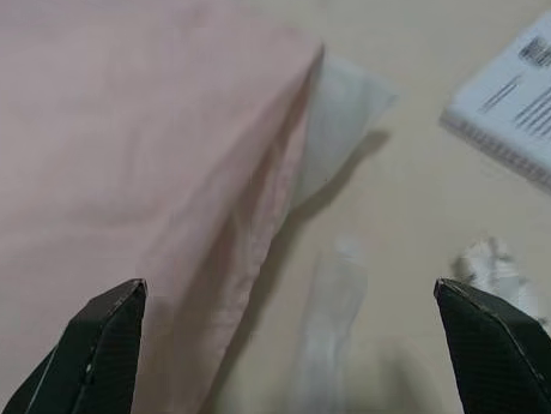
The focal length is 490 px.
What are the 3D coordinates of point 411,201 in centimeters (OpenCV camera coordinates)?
(6.6, -0.3, 24.0)

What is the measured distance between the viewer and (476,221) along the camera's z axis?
0.747ft

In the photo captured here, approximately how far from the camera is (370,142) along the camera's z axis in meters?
0.264

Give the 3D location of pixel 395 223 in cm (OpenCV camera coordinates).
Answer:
(5.7, 0.8, 23.4)

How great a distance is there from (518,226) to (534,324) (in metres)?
0.152

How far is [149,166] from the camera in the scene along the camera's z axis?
0.535ft

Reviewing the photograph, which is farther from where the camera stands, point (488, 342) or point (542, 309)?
point (542, 309)

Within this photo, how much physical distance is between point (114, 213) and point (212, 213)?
0.031 meters

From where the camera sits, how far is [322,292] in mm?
220

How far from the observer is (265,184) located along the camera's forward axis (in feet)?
0.607

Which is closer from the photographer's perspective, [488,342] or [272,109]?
[488,342]

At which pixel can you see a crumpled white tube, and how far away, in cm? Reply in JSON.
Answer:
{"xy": [496, 276], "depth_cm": 20.7}

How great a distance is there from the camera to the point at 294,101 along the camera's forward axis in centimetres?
19.5

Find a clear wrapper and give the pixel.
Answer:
(322, 384)

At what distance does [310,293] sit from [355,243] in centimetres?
3.3

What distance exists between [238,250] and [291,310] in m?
0.054

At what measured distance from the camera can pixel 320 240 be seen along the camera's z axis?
235 mm

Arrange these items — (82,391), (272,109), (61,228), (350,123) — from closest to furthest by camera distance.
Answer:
(82,391) < (61,228) < (272,109) < (350,123)

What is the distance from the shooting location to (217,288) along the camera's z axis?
0.541ft
